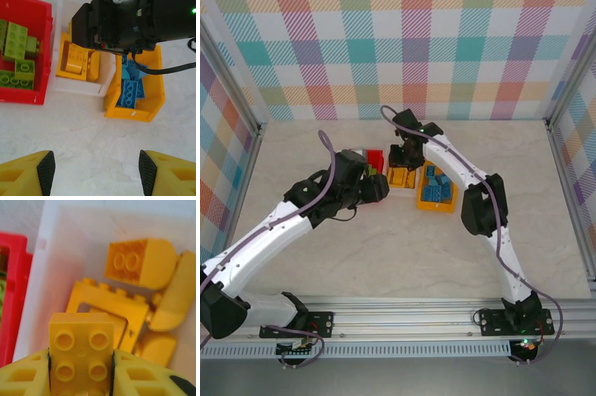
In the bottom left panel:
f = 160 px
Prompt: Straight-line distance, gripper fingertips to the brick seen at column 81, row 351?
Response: 0.7 inches.

